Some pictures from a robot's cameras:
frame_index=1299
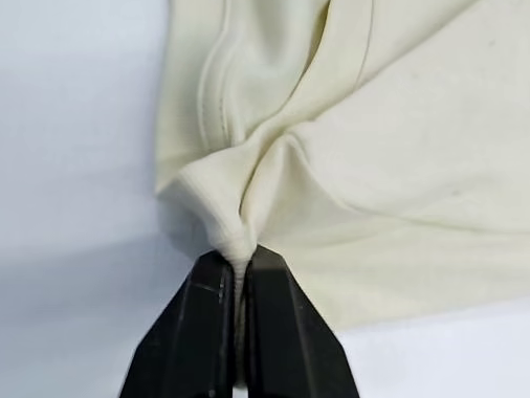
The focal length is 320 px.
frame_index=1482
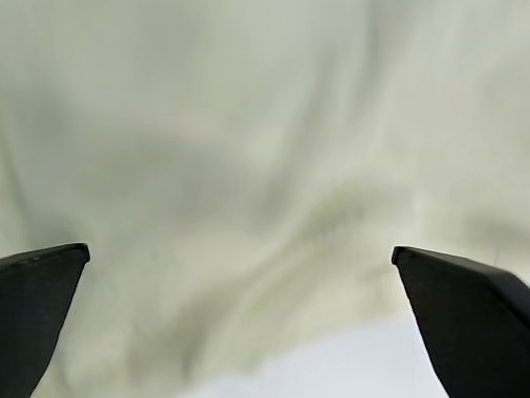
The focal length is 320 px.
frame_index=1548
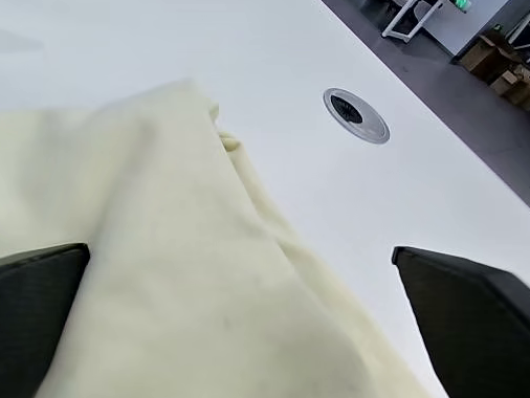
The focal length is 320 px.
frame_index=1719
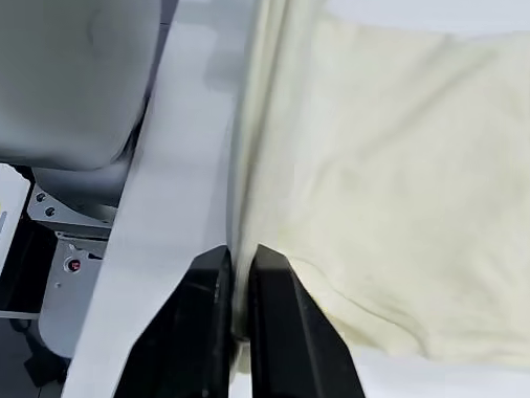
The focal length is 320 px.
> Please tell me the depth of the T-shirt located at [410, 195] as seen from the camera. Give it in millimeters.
207
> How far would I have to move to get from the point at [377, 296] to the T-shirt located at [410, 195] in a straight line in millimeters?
70
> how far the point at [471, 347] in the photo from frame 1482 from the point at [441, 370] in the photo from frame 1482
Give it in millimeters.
13
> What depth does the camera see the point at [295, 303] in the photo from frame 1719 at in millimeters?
67
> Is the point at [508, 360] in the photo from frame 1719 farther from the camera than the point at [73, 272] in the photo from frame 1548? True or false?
True.
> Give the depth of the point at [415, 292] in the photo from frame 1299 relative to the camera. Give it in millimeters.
121
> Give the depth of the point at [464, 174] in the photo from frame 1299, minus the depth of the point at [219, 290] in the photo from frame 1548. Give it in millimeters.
31
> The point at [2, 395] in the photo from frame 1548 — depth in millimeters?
55
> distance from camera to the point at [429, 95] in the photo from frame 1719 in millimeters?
235
